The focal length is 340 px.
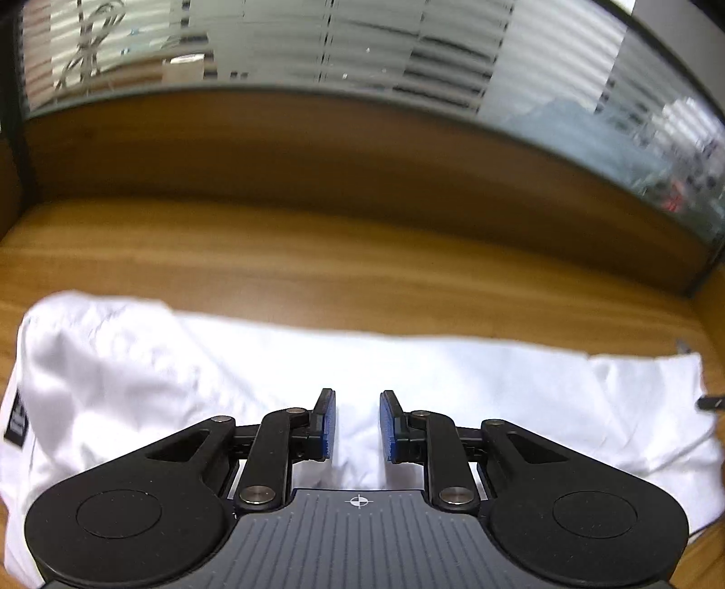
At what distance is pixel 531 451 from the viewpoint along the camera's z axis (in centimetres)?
7.8

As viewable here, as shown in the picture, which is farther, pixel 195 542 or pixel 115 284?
pixel 115 284

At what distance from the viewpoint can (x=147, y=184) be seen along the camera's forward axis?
1.178 ft

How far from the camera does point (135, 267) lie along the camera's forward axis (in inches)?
10.92

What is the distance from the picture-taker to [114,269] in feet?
0.890

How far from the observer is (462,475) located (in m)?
0.067

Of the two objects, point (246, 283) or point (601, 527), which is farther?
point (246, 283)

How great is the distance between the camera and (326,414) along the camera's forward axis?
0.112m

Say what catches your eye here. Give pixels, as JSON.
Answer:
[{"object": "shirt", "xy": [453, 385]}, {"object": "small dark label", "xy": [17, 422]}, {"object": "bench", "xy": [317, 254]}]

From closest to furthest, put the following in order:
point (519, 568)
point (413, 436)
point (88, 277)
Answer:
point (519, 568) → point (413, 436) → point (88, 277)

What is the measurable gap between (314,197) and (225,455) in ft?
1.140

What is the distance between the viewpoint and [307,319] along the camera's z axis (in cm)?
27.6

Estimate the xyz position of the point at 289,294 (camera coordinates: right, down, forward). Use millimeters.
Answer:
(-62, -16, 290)

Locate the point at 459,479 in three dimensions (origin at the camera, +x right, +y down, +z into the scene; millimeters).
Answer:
(21, 36, 65)

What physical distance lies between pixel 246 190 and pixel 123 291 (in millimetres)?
191

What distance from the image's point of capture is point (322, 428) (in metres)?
0.101

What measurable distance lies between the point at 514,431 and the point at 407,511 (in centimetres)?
4.8

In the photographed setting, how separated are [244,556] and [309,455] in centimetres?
5.3
